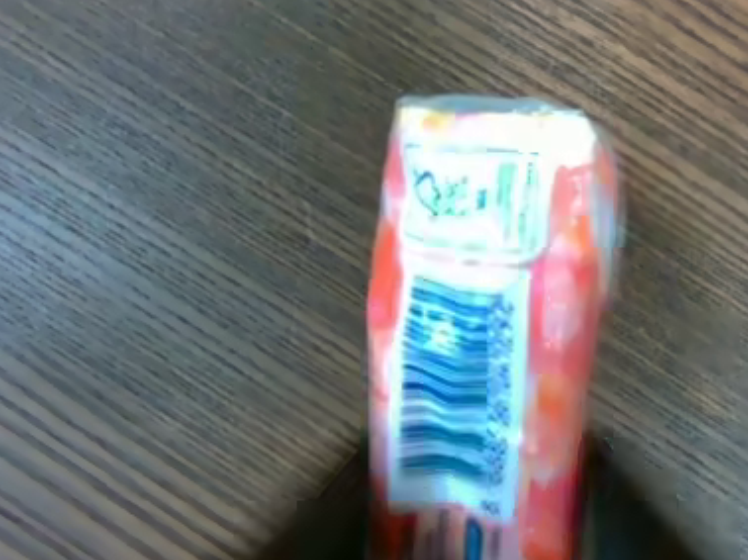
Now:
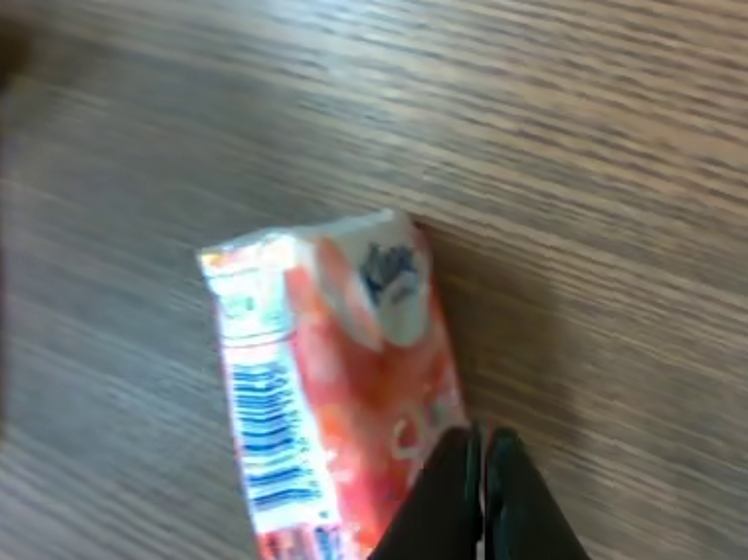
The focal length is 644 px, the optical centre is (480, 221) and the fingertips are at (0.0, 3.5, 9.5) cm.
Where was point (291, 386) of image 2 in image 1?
[513, 334]
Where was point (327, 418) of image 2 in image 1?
[546, 389]
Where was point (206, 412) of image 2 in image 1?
[203, 307]
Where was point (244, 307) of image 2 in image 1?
[472, 203]
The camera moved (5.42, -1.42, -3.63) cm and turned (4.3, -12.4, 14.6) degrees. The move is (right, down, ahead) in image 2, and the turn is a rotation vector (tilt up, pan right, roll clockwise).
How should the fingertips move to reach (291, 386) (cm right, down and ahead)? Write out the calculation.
In image 1: (513, 334)
Lens distortion: small
With the camera's turn undone = (513, 334) rotated by (-4.3, 12.4, -14.6) degrees = (693, 359)
Shift in x = 693 - 291 = 402 px
Pixels from centre = 693 - 480 = 213 px
Depth = (focal length * move right - pixels from centre * move ahead) / shift = (644 * 5.42 - 213 * (-3.63)) / 402 = (3490.48 - (-773.19)) / 402 = 4263.67 / 402 = 10.6 cm
Right of the camera = (x - centre x) * depth / focal length = (291 - 480) * 10.6 / 644 = -3.1 cm
Down from the camera = (y - centre y) * depth / focal length = (386 - 221) * 10.6 / 644 = 2.7 cm
From the fingertips = (right, down, depth) - fingertips = (-3.1, 2.7, 10.6) - (0.0, 3.5, 9.5) = (-3.1, -0.8, 1.1) cm
Is that point where the fingertips would close? maybe
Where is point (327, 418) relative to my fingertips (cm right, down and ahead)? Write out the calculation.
In image 1: (546, 389)
Lens distortion: small
With the camera's turn undone = (546, 389) rotated by (-4.3, 12.4, -14.6) degrees = (745, 410)
Shift in x = 745 - 327 = 418 px
Pixels from centre = 745 - 480 = 265 px
Depth = (focal length * move right - pixels from centre * move ahead) / shift = (644 * 5.42 - 265 * (-3.63)) / 418 = (3490.48 - (-961.95)) / 418 = 4452.43 / 418 = 10.7 cm
Right of the camera = (x - centre x) * depth / focal length = (327 - 480) * 10.7 / 644 = -2.5 cm
Down from the camera = (y - centre y) * depth / focal length = (418 - 221) * 10.7 / 644 = 3.3 cm
From the fingertips = (right, down, depth) - fingertips = (-2.5, 3.3, 10.7) - (0.0, 3.5, 9.5) = (-2.5, -0.2, 1.2) cm
Is that point where the fingertips would close? maybe
